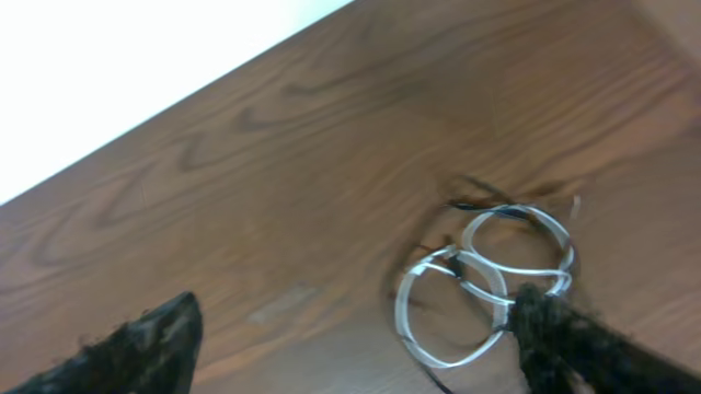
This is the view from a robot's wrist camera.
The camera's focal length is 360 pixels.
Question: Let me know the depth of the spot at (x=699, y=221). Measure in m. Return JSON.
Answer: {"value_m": 0.332}

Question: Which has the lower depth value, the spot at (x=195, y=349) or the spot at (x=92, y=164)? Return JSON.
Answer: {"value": "spot at (x=195, y=349)"}

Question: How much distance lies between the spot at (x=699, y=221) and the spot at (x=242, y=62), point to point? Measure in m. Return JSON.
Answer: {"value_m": 0.533}

